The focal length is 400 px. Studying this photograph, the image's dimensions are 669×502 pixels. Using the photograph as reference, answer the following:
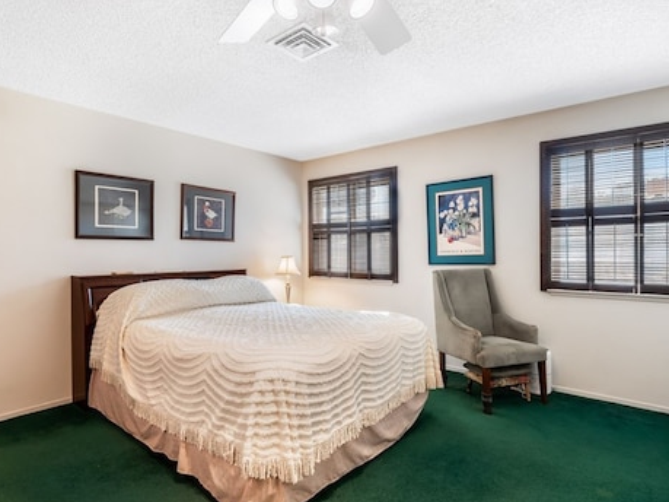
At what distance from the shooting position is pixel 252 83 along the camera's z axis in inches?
115

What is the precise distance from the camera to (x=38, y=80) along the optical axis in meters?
2.77

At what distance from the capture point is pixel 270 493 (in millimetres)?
1712

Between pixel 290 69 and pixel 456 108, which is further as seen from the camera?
pixel 456 108

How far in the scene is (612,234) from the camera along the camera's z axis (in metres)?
3.30

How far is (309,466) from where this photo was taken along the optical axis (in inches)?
67.6

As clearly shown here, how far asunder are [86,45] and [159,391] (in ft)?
6.82

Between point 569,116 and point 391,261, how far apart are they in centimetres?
212

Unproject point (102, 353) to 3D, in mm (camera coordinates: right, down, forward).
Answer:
(-1717, 761, 2840)

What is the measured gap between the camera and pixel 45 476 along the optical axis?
207cm

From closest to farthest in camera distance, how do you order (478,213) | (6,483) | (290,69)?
1. (6,483)
2. (290,69)
3. (478,213)

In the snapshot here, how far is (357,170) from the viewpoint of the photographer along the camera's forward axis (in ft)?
15.8

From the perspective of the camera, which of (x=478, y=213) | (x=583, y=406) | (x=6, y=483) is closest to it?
(x=6, y=483)

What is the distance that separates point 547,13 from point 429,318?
287cm

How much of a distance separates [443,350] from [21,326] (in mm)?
3440

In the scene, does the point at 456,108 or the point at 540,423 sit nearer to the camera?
the point at 540,423

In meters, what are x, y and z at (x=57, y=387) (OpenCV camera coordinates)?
(-2.25, 1.11, 3.09)

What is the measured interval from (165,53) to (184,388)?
6.57 ft

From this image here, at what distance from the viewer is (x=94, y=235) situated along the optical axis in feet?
10.8

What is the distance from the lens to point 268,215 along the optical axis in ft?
15.8

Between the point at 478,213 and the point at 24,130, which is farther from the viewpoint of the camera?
the point at 478,213

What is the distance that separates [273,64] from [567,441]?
3.11 meters

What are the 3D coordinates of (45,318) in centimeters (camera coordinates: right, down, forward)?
(-229, 54, 304)
